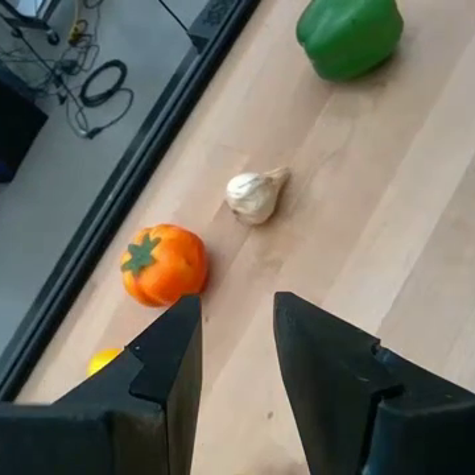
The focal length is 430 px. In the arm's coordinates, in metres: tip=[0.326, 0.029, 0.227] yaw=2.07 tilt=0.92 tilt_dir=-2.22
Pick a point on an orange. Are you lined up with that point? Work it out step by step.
Orange: at (162, 264)
Going straight down, the gripper lands at: (374, 403)
Error right in the image ≈ -0.146 m
Error up in the image ≈ 0.117 m
Image right, in the arm's axes = (cos(yaw), sin(yaw)) = (cos(2.07), sin(2.07)) = (-0.479, 0.878)
Image up, in the arm's axes = (-sin(yaw), cos(yaw)) = (-0.878, -0.479)
Move = error right × image right + error up × image up = -0.146 × (-0.479, 0.878) + 0.117 × (-0.878, -0.479) = (-0.033, -0.184) m
Target = tip + move = (0.326, 0.029) + (-0.033, -0.184) = (0.293, -0.155) m
Length of the move = √((-0.033)² + (-0.184)²) = 0.187 m
Lined up (within 0.02 m)? 0.187 ≥ 0.02, so no
